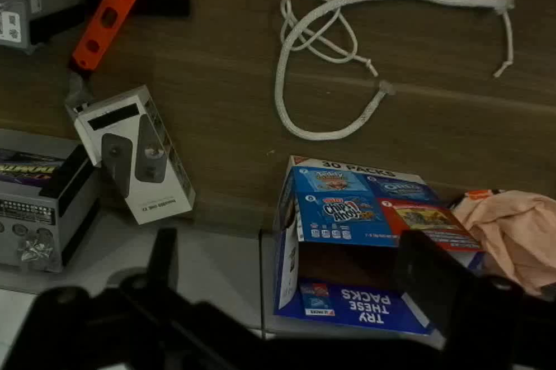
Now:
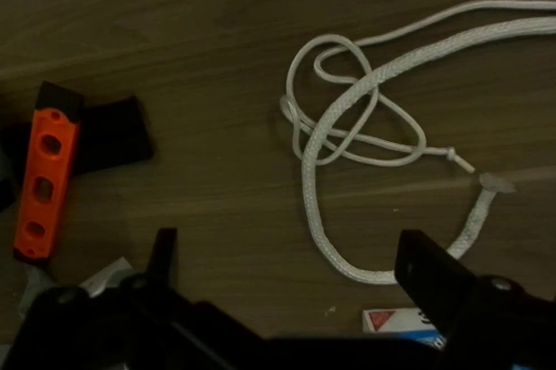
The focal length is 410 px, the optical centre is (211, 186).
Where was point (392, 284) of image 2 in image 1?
[312, 141]
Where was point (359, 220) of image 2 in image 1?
[305, 94]
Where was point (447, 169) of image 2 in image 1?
[363, 72]
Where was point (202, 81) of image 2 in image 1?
out of view
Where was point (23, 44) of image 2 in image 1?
out of view
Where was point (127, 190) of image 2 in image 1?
[163, 36]
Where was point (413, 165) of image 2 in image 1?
[345, 65]
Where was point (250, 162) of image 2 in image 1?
[250, 37]
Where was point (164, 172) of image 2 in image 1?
[192, 29]
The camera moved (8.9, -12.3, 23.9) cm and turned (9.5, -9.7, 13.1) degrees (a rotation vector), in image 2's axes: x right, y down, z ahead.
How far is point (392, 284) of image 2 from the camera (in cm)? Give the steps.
In image 1: (312, 141)
Lens distortion: small
Corrected for the turn = (312, 141) rotated by (-9.5, 9.7, -13.1) degrees = (382, 177)
Disparity in y = 177 - 284 = -107 px
Pixels from centre = 177 - 186 = -9 px
Depth = (focal length · move down - pixels from centre · move ahead) / disparity = (410 · (-12.3) - (-9) · 23.9) / (-107) = (-5043 - (-215.1)) / (-107) = -4827.9 / (-107) = 45.1 cm
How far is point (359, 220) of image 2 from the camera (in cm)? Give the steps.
In image 1: (305, 94)
Lens distortion: small
Corrected for the turn = (305, 94) rotated by (-9.5, 9.7, -13.1) degrees = (361, 133)
Disparity in y = 133 - 220 = -87 px
Pixels from centre = 133 - 186 = -53 px
Depth = (focal length · move down - pixels from centre · move ahead) / disparity = (410 · (-12.3) - (-53) · 23.9) / (-87) = (-5043 - (-1266.7)) / (-87) = -3776.3 / (-87) = 43.4 cm
